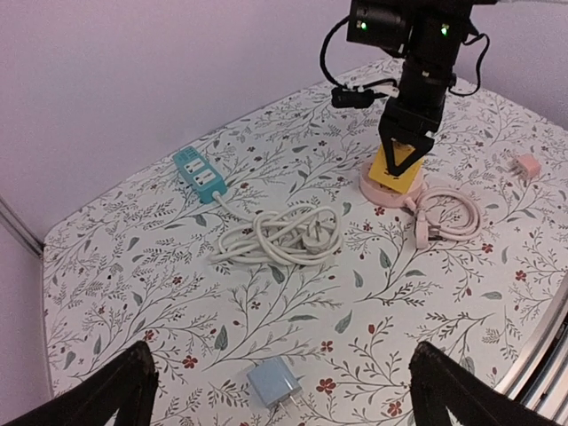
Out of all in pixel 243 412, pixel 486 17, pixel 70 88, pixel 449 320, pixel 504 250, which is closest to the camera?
pixel 243 412

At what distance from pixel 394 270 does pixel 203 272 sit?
258 millimetres

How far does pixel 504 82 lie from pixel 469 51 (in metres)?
0.134

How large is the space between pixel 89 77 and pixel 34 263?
0.421m

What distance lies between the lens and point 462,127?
0.535 m

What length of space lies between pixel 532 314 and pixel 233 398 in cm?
37.1

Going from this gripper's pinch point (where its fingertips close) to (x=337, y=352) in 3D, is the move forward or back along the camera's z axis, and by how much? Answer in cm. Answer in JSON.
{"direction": "forward", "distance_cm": 21.1}

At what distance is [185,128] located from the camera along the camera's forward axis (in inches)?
25.16

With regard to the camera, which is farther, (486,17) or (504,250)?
(486,17)

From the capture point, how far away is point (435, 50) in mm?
254

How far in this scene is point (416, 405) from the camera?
8.3 cm

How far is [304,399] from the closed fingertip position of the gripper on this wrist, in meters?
0.235

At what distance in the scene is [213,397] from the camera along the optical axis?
0.947 feet

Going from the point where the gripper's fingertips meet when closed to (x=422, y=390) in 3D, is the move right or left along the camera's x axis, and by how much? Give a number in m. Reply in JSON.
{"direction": "right", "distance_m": 0.047}

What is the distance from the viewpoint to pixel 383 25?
252 mm

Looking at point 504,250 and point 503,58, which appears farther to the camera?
point 503,58

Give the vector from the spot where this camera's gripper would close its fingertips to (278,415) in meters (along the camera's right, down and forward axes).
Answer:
(-0.003, 0.164, 0.172)

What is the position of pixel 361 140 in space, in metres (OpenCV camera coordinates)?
(0.153, -0.129, 0.554)

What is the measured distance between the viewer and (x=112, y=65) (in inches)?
18.57

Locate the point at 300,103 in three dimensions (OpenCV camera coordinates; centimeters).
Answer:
(4.6, -25.2, 69.8)

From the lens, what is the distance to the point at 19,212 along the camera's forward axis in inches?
19.44

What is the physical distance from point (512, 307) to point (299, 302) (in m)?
0.272

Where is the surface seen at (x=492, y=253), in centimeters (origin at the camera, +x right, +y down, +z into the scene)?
(28.6, 6.1, 33.9)

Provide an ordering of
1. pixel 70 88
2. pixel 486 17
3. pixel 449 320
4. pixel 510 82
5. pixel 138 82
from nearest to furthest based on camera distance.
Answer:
pixel 449 320 → pixel 70 88 → pixel 138 82 → pixel 486 17 → pixel 510 82

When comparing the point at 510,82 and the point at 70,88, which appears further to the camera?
the point at 510,82

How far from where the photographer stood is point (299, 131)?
2.004 ft

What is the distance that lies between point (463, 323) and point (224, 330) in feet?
0.940
